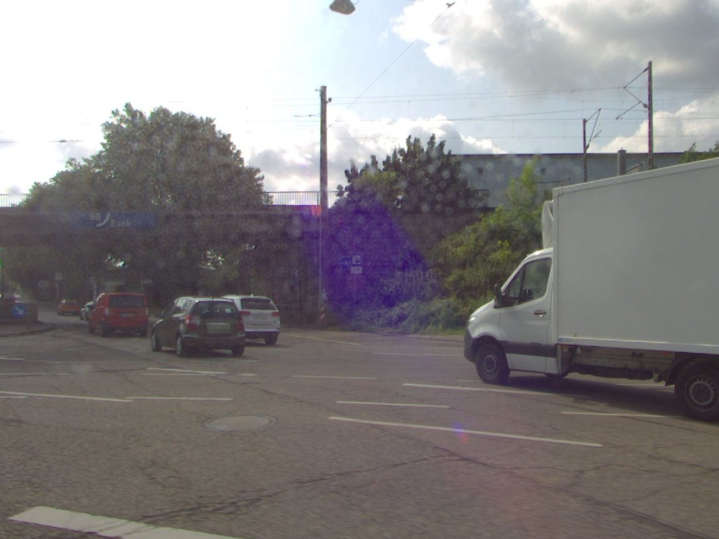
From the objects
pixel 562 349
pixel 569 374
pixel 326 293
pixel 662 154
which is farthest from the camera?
pixel 662 154

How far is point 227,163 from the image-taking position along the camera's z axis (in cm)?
6959

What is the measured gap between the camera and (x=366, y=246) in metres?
34.1

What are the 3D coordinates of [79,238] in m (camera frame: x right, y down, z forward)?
(-16.76, -1.74, 35.92)

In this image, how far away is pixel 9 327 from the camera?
34.9 metres

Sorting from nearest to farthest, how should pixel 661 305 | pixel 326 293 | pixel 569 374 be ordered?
pixel 661 305, pixel 569 374, pixel 326 293

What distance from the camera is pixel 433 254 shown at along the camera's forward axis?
100 feet

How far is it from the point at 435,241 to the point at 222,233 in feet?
41.5

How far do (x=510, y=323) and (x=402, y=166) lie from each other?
47.5 m

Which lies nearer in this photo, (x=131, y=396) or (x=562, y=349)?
(x=562, y=349)

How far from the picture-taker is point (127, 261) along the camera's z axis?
61.6m

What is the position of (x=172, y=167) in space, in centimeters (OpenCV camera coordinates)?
(-2037, -1058, 6512)

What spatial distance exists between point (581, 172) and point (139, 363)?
53.8 meters

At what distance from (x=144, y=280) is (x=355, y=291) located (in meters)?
36.9

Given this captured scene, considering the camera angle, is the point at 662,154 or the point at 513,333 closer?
the point at 513,333

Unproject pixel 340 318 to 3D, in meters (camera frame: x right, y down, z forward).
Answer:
(-0.98, 2.51, 31.07)

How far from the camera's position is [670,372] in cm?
785

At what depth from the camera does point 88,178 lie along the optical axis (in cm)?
6844

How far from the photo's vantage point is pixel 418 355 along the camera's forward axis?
17.8 meters

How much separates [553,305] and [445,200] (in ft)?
136

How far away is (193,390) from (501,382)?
566cm

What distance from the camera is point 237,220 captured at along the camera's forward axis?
115 feet

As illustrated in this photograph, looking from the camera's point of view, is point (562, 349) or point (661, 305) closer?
point (661, 305)
